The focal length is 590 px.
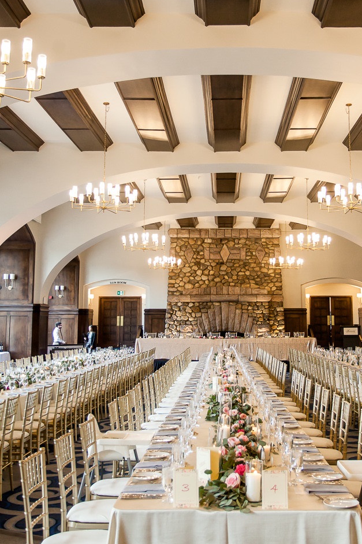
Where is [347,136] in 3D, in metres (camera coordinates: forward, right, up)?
(11.35, 3.31, 2.70)

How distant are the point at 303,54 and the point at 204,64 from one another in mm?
1189

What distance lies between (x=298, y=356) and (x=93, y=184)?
22.9 ft

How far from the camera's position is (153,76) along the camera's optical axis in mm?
7418

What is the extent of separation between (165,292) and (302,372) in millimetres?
9485

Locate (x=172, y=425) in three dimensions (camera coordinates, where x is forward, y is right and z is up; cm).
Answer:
(514, -6, -132)

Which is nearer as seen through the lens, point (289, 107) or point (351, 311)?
point (289, 107)

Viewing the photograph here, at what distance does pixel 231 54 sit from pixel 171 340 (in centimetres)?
1312

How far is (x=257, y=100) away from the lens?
9.66 m

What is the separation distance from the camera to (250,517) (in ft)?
9.70

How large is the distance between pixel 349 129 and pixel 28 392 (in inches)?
291

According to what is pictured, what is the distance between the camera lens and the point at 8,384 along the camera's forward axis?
8.44 metres

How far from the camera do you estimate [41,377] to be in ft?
31.5

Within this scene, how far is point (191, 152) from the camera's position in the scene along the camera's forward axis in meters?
12.0

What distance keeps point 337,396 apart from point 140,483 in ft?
12.2

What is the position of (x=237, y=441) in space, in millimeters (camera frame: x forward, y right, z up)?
(3494, 334, -1000)

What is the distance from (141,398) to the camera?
23.9 ft

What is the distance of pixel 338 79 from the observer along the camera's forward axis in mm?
7117

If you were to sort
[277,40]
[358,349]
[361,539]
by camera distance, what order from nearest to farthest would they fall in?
[361,539] → [277,40] → [358,349]

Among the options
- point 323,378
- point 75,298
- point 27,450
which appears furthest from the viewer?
point 75,298

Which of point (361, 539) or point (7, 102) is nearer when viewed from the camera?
point (361, 539)

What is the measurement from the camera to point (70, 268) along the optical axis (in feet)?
70.1
